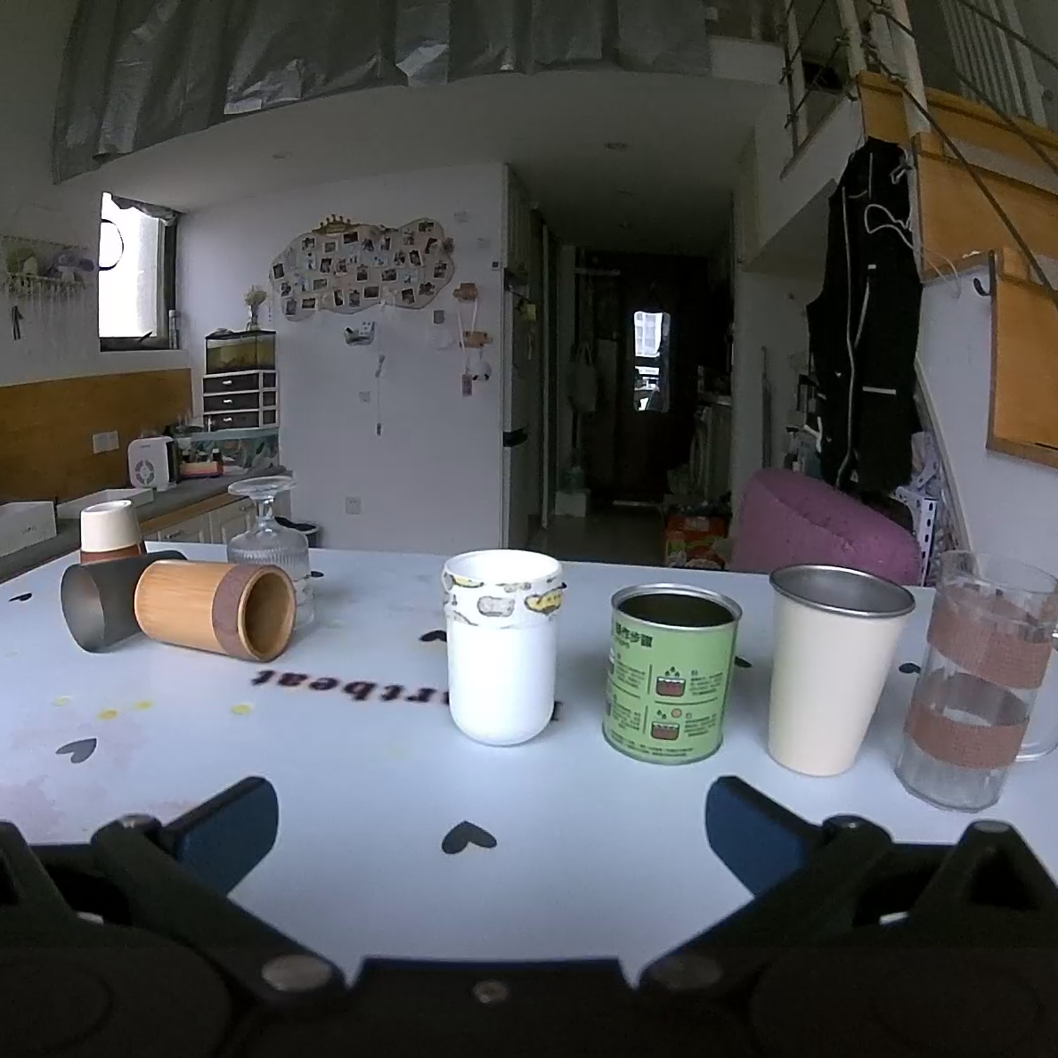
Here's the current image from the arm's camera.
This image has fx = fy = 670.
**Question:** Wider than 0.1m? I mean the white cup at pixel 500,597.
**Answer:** no

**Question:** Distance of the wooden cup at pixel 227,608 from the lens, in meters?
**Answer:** approx. 0.424m

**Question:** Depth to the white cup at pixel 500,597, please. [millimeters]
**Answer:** approx. 321mm

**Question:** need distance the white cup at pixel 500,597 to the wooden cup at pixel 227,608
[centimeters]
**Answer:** approx. 21.1cm

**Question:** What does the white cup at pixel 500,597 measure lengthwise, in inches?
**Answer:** approx. 4.2in

